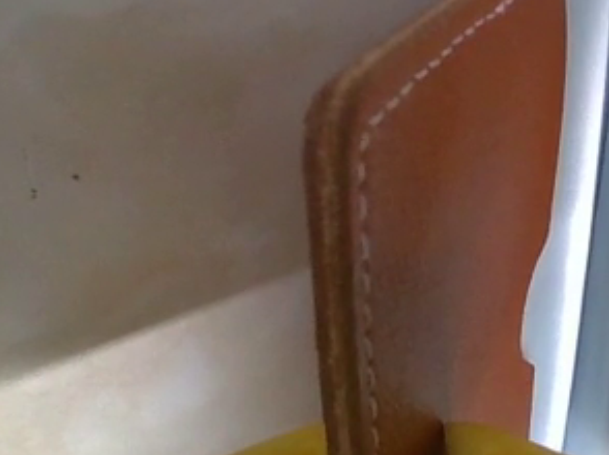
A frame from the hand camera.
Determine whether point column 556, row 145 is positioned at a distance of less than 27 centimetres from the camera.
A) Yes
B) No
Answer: A)
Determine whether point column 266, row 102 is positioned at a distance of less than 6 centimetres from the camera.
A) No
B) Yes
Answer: A)
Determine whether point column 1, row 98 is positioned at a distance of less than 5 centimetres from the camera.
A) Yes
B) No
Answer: B)
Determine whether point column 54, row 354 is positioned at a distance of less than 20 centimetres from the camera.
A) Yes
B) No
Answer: A)
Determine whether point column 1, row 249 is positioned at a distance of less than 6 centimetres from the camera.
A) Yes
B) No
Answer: B)
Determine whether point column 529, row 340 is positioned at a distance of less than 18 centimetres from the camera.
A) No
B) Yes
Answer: B)
